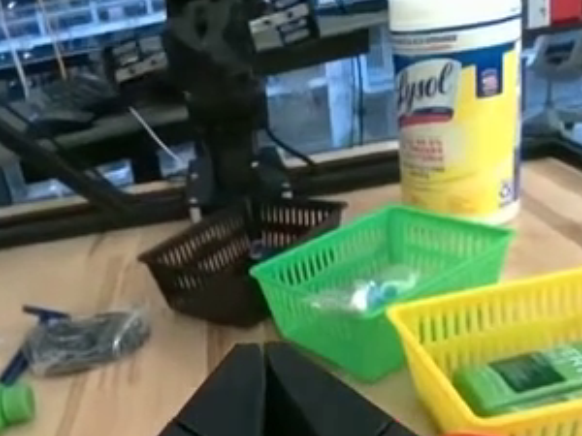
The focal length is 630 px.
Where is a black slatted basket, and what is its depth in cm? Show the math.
Location: (222, 252)
Edges: (170, 305), (344, 206)
Size in pixels = √((344 - 170)² + (305 - 206)²) = 200 px
True size ≈ 17.6 cm
Depth = focal length × true size / size in pixels = 630 × 17.6 / 200 = 55.4 cm
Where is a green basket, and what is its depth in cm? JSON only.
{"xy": [355, 340], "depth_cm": 38.3}
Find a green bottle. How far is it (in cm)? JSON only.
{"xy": [575, 371], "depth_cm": 33.4}
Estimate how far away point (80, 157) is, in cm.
106.4
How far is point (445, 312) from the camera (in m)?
0.369
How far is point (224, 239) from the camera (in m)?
0.599
